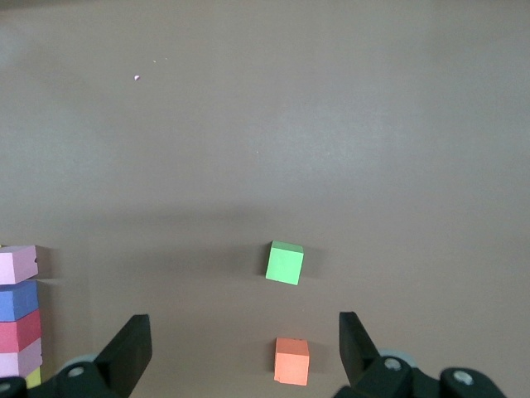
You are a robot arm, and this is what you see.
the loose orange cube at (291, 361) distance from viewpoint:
600 millimetres
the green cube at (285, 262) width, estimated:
61 millimetres
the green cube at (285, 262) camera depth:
582 millimetres
